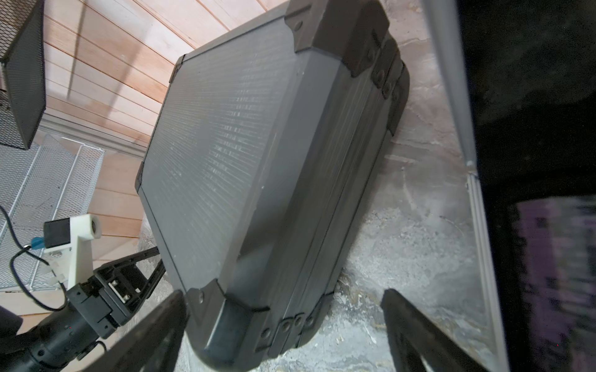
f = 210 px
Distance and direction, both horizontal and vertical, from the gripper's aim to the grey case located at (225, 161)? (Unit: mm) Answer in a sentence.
Move 41 millimeters to the left and 39 millimeters up to align with the grey case located at (225, 161).
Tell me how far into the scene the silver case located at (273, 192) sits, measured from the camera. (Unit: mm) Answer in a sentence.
I'd estimate 103 millimeters.
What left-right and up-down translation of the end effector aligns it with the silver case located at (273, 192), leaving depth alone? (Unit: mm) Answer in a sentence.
Move 7 millimeters to the left and 38 millimeters up to align with the silver case located at (273, 192).
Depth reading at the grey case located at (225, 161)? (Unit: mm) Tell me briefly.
About 138 millimeters from the camera.
